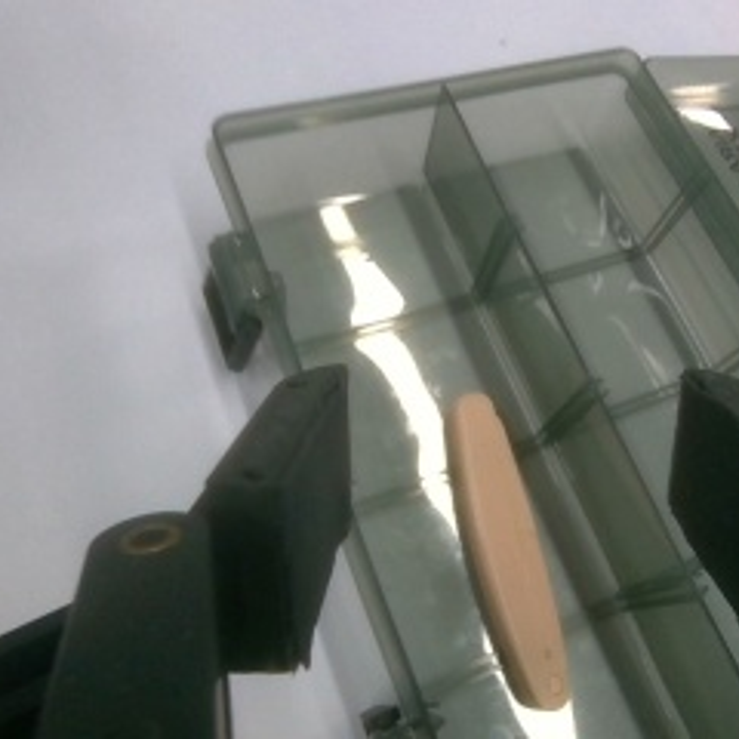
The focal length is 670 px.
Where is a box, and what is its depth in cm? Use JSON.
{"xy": [340, 103], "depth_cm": 17.9}
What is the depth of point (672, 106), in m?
0.20
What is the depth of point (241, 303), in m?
0.16
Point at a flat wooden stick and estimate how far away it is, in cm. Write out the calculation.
Location: (506, 546)
Opposite edges: (466, 565), (540, 542)
Apparent size = sqrt((540 - 466)^2 + (565 - 542)^2) = 77 px
Actual size ≈ 2.0 cm
Distance = focal length * actual size / apparent size = 670 * 2.0 / 77 = 17.4 cm
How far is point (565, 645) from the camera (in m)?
0.17
